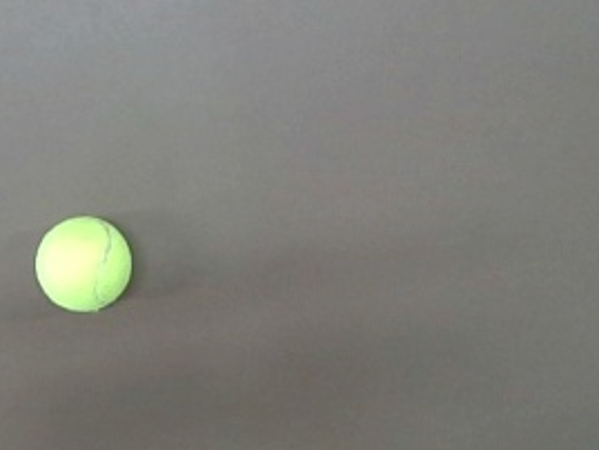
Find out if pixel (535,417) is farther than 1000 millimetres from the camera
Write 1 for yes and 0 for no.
0

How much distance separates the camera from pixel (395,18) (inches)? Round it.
About 25 inches

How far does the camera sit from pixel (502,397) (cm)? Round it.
About 68 centimetres

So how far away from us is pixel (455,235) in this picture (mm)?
About 658 millimetres

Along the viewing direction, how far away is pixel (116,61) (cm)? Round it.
About 60 centimetres

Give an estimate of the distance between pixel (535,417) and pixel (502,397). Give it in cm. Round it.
About 3 centimetres

